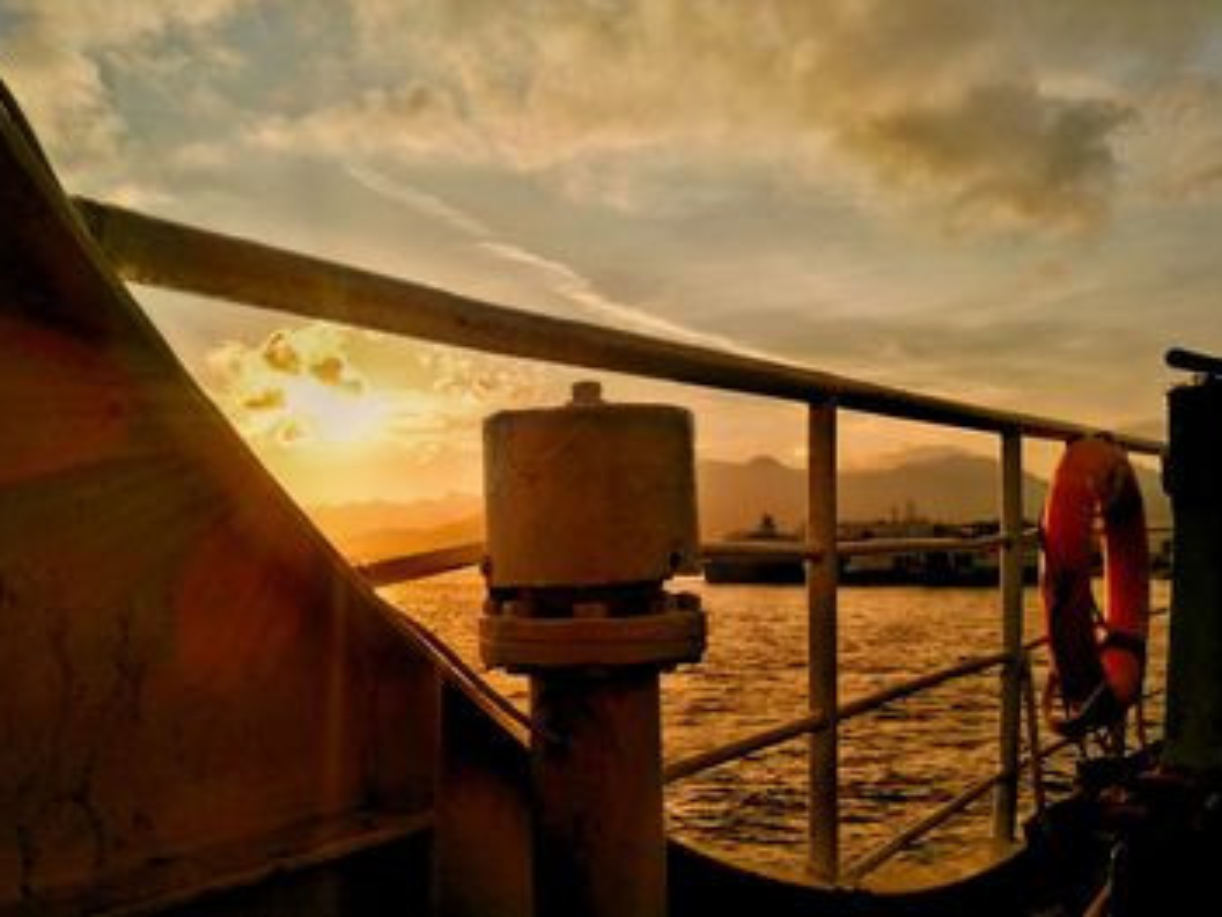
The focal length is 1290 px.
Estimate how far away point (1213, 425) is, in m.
3.17
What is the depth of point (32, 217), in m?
1.25
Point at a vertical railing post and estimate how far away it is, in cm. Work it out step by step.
Location: (821, 633)
Edge pixels: (821, 401), (824, 880)
Size in pixels = √((824 - 821)² + (880 - 401)²) = 479 px
Actual size ≈ 92.3 cm
Depth = focal length × actual size / size in pixels = 1290 × 92.3 / 479 = 248.6 cm
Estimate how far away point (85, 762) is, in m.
1.32
